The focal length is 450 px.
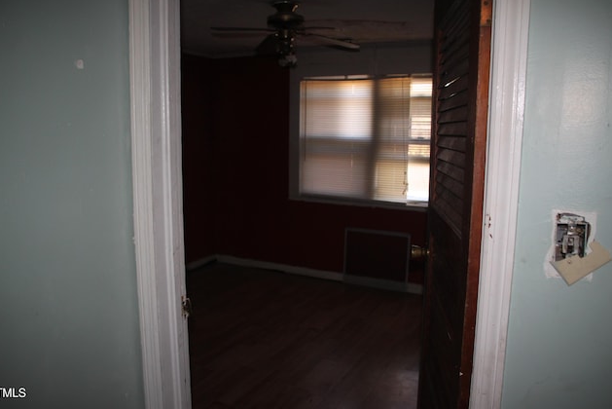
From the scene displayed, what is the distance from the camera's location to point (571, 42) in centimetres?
92

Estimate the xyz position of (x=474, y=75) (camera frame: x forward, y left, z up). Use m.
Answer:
(1.03, -0.38, 0.29)

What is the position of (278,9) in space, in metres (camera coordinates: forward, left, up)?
(2.99, 0.18, 1.29)

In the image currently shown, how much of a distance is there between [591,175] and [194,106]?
187 inches

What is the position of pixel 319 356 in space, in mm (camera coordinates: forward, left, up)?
(3314, -99, -1113)

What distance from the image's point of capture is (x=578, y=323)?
3.28 feet

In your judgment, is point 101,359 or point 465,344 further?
point 101,359

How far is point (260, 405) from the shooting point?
269 centimetres

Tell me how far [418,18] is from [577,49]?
274cm

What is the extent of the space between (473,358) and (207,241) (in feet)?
15.4

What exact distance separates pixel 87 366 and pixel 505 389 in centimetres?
118

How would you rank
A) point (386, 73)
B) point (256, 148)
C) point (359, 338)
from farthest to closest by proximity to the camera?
point (256, 148) > point (386, 73) > point (359, 338)

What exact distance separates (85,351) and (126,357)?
0.14 m

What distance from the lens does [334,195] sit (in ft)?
16.0

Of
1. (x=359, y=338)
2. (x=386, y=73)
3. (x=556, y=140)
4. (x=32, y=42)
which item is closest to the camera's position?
(x=556, y=140)

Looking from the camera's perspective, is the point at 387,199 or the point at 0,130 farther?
the point at 387,199

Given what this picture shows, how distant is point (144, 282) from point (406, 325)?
2977mm

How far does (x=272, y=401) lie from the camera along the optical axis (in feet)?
8.99

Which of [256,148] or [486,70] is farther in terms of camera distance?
[256,148]

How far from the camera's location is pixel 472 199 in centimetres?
102

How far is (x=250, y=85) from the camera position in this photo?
5181mm

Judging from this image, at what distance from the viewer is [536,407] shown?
1049mm

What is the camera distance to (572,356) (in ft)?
3.33
